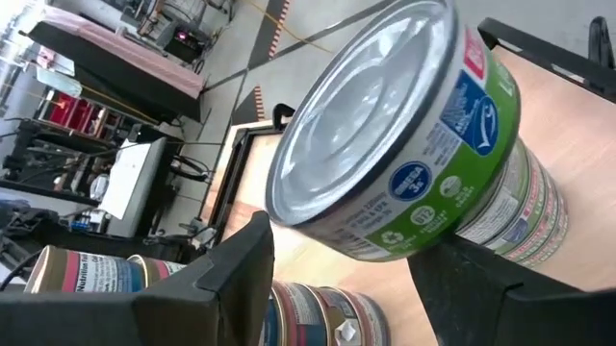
Question: From the jaws, how far left or right is the green-labelled tin @ (x=398, y=139) in cm? Roughly is fine. Return JSON. Count right as positive.
Answer: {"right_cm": 1}

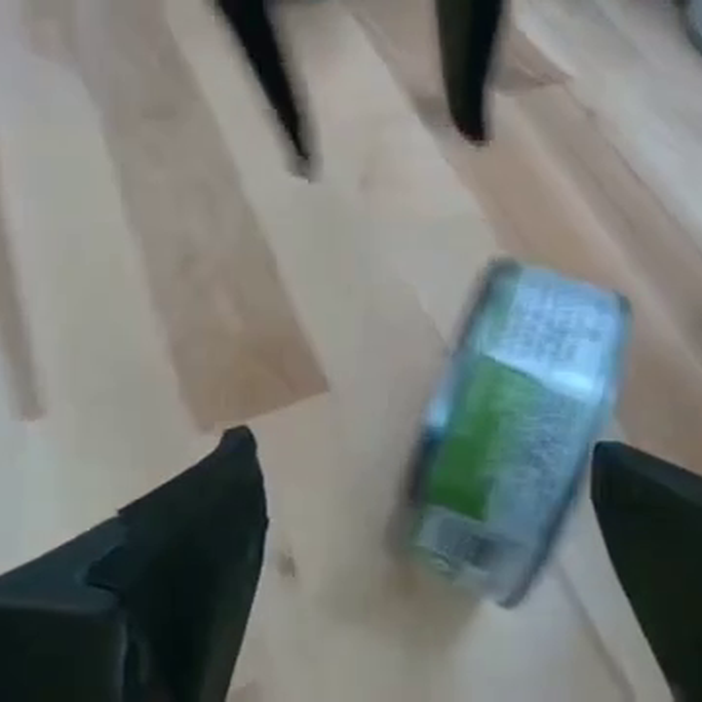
Question: From the jaws, how far left or right is the green-labelled tin @ (x=519, y=408) in cm? Roughly is fine. Return JSON. Count right as positive.
Answer: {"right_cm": 2}

